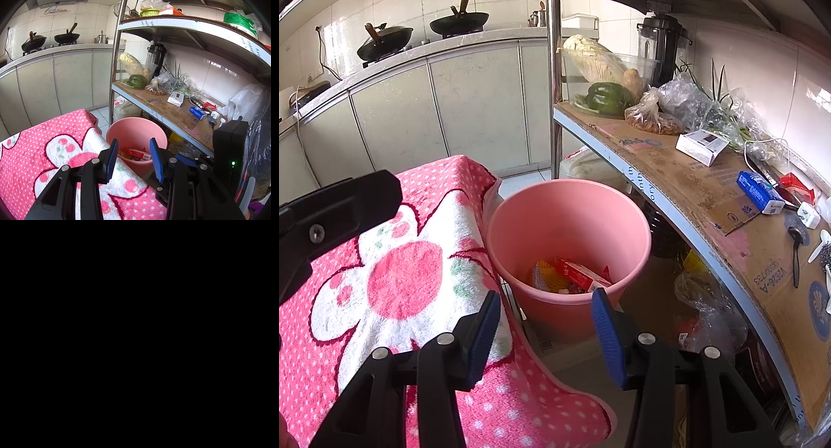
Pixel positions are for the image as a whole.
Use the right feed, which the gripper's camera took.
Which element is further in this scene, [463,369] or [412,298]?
[412,298]

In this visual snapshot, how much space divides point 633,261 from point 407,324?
1.006 feet

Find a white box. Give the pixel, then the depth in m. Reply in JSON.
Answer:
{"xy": [701, 147], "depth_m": 0.294}

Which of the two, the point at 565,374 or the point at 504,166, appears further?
the point at 504,166

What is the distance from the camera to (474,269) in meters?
0.212

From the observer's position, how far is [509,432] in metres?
0.103

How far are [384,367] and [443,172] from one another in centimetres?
35.1

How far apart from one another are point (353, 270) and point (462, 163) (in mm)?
247

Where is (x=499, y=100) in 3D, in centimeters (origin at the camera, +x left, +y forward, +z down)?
(24.4, 92.2, -56.3)

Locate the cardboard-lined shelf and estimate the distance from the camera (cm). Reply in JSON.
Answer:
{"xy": [707, 197], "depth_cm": 24.8}

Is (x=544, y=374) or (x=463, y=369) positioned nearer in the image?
(x=463, y=369)

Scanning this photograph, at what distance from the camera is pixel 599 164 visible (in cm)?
61.0

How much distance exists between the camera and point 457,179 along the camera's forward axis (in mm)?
319

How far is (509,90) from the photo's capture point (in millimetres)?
909

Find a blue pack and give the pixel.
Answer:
[758, 192]

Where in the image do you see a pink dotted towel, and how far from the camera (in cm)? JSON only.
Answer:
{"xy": [402, 273], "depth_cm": 21.4}

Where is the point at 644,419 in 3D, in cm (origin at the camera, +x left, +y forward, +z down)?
(-2.3, 3.9, 4.9)

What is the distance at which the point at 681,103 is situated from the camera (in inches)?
15.44

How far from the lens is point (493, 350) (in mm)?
153

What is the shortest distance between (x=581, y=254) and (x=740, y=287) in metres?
0.325

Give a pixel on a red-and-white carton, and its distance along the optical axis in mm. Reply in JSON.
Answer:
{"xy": [583, 275], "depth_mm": 400}

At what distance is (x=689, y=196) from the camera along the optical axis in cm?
25.2
